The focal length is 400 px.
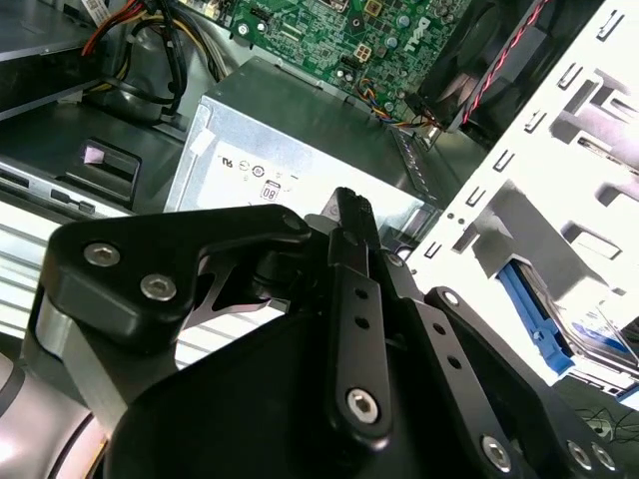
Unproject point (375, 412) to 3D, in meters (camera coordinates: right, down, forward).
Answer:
(0.009, 0.028, 0.062)

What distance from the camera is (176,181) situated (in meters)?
0.220

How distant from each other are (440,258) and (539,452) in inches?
5.92

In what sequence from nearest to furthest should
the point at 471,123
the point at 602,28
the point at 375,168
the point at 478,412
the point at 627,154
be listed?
the point at 478,412 → the point at 602,28 → the point at 471,123 → the point at 375,168 → the point at 627,154

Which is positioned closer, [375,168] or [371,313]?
[371,313]

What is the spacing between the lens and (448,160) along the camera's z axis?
0.264m

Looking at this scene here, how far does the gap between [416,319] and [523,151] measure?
0.135 metres

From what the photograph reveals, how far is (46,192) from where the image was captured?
216mm

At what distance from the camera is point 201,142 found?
0.680 ft

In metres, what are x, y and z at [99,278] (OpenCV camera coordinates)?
(-0.038, 0.007, 0.069)

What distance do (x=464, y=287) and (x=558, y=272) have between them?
171 millimetres

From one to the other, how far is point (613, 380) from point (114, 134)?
17.20 inches

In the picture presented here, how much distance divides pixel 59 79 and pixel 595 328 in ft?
1.512

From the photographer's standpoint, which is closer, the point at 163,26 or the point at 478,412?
the point at 478,412

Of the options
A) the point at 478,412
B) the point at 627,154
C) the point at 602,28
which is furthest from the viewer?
the point at 627,154

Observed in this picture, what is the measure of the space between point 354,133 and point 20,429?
0.401 metres

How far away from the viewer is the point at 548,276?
11.51 inches

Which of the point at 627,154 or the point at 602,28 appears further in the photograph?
the point at 627,154

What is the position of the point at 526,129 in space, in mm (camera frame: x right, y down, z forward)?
(96, -50, 182)

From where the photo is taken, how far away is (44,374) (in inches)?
3.20

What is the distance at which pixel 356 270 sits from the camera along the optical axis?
0.104 metres

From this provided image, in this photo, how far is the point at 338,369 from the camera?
2.64 inches

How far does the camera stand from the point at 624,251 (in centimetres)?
40.5
